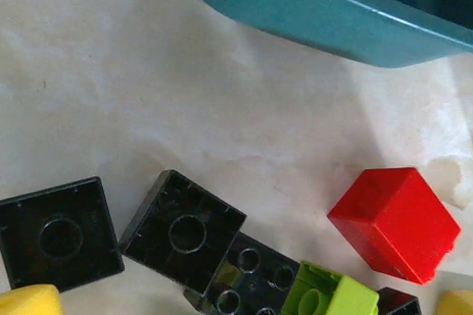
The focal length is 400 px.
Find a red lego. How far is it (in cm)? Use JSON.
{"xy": [391, 217], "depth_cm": 15.9}
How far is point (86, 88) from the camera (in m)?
0.15
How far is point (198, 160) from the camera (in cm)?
16.2
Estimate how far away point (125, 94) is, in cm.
15.2
